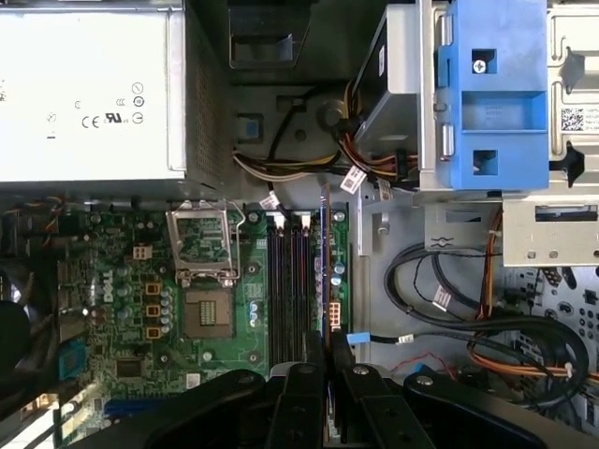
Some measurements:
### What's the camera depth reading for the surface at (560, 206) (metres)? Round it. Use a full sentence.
The depth of the surface at (560, 206) is 0.17 m.

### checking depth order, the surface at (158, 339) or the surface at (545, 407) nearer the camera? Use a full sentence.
Weighing the surface at (158, 339) against the surface at (545, 407) for camera distance, the nearer is the surface at (545, 407).

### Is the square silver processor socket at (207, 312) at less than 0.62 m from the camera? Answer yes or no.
yes

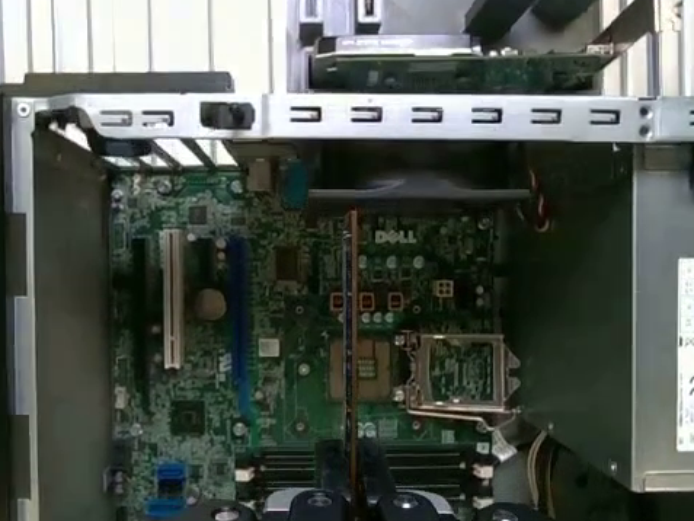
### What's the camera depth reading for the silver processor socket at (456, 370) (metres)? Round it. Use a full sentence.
The depth of the silver processor socket at (456, 370) is 0.37 m.

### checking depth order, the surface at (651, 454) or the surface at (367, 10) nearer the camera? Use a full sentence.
Weighing the surface at (651, 454) against the surface at (367, 10) for camera distance, the nearer is the surface at (651, 454).

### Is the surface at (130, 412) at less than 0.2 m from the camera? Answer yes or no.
no

